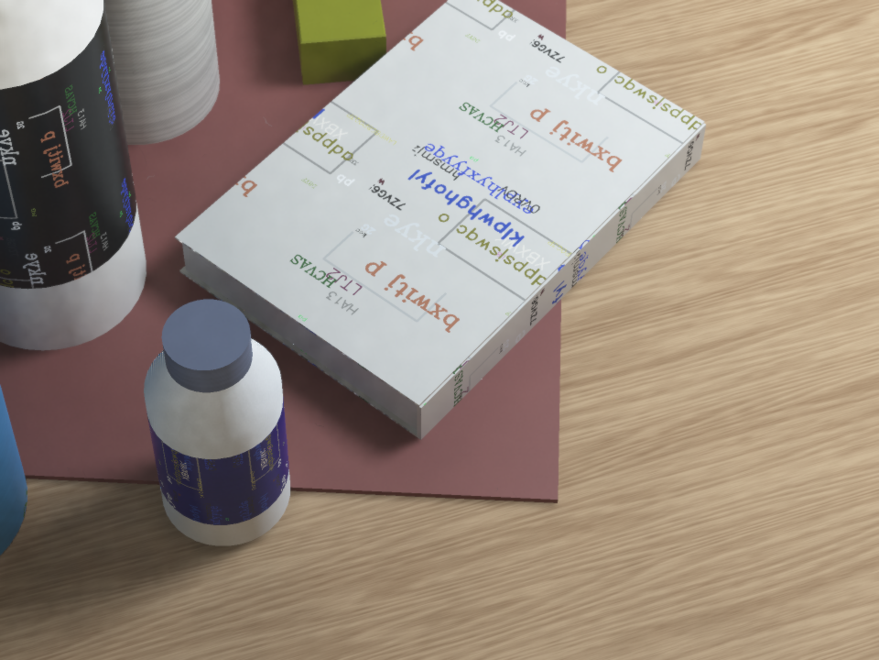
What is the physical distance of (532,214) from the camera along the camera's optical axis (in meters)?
0.855

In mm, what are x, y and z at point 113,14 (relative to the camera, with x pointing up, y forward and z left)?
(125, 842, 129)

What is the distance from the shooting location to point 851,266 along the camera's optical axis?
0.874 m

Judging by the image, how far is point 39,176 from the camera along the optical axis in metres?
0.759

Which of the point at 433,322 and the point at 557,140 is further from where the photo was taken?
the point at 557,140

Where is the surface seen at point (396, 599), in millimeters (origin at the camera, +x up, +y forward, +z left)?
(-98, 780, 16)

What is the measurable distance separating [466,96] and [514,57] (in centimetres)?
3.1

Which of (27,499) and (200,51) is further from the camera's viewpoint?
(200,51)

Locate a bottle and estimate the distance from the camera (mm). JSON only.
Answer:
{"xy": [217, 426], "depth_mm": 731}

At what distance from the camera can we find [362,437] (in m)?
0.818

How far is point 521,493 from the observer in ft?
2.638

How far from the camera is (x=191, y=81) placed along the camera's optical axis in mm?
890

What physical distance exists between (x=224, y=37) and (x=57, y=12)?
0.239 metres

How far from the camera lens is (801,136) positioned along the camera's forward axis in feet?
3.003

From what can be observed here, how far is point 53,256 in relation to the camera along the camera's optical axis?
31.33 inches

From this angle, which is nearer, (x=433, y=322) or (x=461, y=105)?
(x=433, y=322)

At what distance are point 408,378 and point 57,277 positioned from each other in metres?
0.138

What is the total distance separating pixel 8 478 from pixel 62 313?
86 mm
